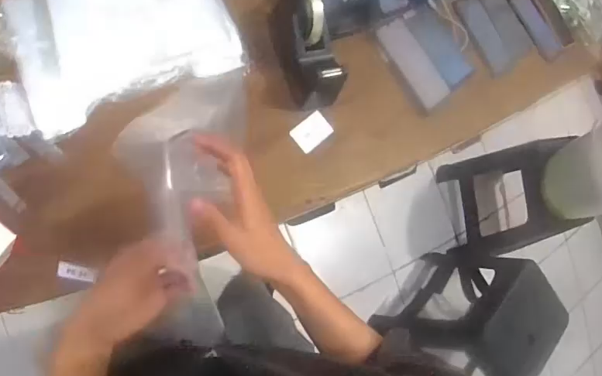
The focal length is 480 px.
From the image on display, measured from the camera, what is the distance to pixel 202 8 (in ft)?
2.060

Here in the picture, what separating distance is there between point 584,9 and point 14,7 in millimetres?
1262

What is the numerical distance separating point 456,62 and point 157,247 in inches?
25.63

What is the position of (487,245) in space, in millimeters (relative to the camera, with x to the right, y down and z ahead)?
(647, 212, 1555)

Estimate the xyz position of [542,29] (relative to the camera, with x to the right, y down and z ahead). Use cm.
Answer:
(57.0, -32.1, 94.7)

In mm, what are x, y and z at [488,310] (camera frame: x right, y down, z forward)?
(494, 323, 1141)

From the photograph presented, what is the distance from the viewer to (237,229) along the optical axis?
0.419 metres

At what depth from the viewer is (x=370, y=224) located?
1689mm

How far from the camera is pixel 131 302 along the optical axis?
1.318ft

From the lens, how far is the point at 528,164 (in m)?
1.324

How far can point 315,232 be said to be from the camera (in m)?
1.641

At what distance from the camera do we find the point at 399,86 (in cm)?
77.9

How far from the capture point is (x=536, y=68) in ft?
2.996

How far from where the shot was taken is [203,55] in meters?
0.636
